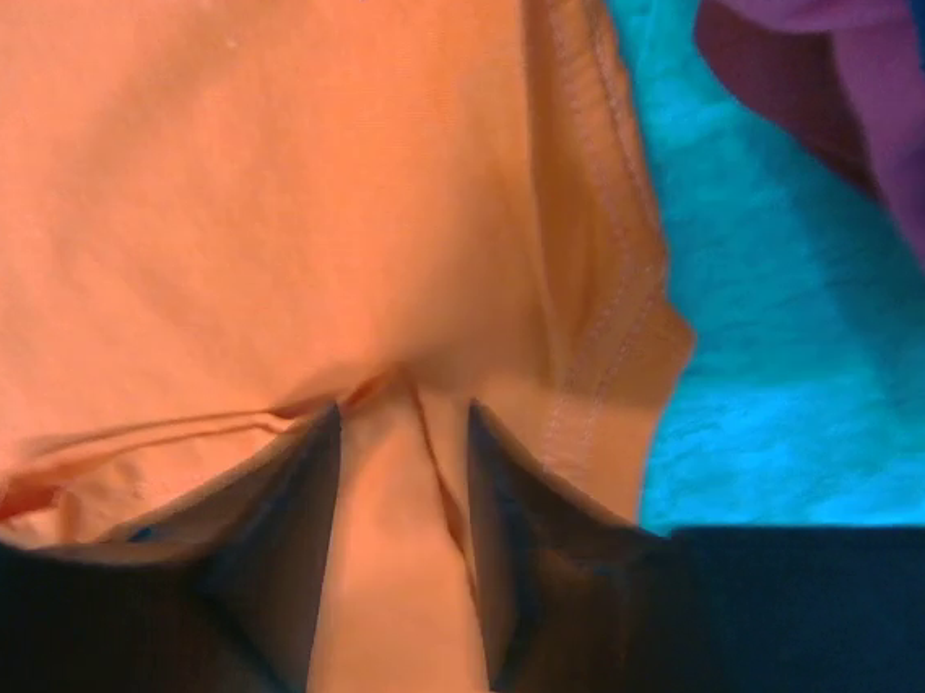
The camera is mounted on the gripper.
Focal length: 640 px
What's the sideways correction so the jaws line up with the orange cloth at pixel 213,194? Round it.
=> 5 centimetres left
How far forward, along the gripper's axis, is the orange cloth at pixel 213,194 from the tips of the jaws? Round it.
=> 5 centimetres
